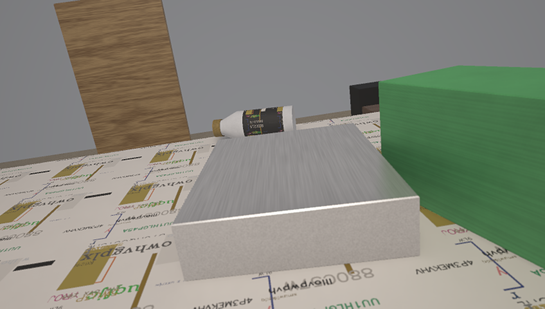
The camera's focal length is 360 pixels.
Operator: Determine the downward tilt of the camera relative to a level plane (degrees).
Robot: Approximately 18°.
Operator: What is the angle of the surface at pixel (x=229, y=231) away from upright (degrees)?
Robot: Approximately 0°.
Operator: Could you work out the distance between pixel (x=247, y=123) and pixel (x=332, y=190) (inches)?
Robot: Approximately 13.2 inches.
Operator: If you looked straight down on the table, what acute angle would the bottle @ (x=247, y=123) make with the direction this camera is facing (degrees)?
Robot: Approximately 79°.
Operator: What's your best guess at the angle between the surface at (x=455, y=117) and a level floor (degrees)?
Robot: Approximately 90°.
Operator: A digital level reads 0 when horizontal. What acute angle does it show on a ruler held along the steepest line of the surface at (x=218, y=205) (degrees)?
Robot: Approximately 0°.
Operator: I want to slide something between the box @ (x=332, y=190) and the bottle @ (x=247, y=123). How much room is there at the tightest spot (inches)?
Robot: Approximately 4.7 inches.
